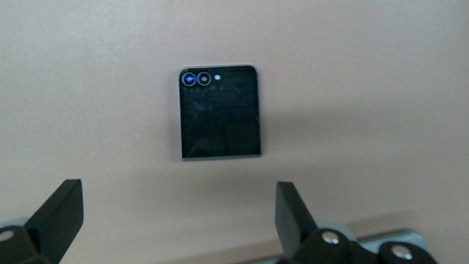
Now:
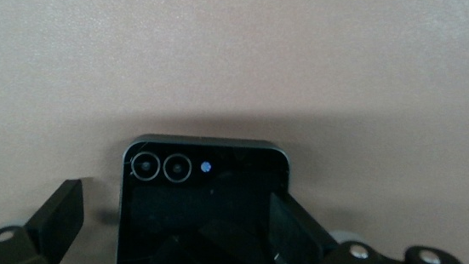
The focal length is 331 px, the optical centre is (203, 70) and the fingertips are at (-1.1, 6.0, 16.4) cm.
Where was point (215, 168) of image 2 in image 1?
[222, 77]
